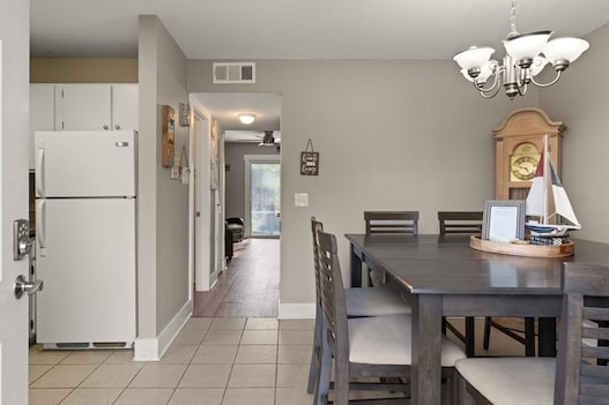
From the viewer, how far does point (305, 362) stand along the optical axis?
2806 mm

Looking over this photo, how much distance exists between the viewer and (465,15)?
2.85 metres

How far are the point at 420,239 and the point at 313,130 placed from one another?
1.68 m

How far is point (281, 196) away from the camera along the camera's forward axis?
153 inches

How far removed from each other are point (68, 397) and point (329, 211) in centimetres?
245

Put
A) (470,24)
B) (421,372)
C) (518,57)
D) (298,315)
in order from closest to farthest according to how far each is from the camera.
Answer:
(421,372) → (518,57) → (470,24) → (298,315)

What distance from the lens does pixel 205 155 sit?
4.85 m

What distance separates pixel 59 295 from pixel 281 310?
5.98 ft

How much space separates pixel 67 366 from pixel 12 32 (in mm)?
2481

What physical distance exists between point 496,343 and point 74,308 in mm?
3205

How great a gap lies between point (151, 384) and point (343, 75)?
301cm

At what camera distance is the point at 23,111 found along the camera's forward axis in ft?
3.70

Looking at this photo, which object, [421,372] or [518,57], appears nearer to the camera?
[421,372]

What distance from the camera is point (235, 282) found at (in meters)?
5.37

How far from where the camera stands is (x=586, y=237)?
10.5 feet

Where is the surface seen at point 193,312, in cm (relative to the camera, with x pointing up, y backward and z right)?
(-109, -400, -110)

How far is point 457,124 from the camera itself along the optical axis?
387 centimetres

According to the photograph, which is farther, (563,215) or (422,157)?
(422,157)

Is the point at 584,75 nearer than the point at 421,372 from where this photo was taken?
No

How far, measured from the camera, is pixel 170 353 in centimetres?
299

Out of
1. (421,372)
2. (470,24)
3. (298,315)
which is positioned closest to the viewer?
(421,372)

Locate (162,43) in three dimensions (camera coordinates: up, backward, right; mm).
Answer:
(1210, -3046, -1076)

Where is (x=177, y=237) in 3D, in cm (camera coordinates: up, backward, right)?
(-30, -348, -110)
